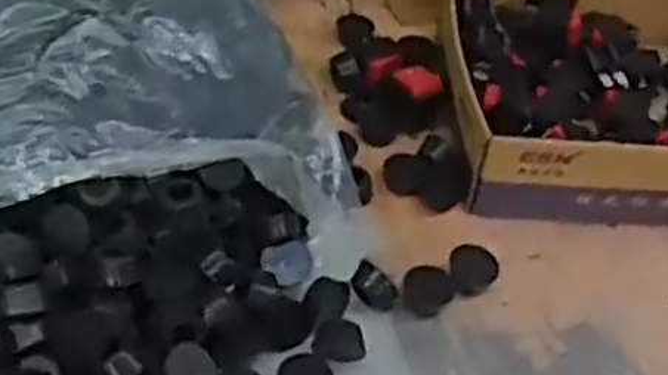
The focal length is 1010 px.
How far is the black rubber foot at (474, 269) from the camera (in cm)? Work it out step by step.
Opposite edges: (471, 244), (471, 295)
Actual size: about 2.6 cm
Apparent size = 295 - 244 = 51 px
Depth = focal length * actual size / apparent size = 1010 * 2.6 / 51 = 51.5 cm
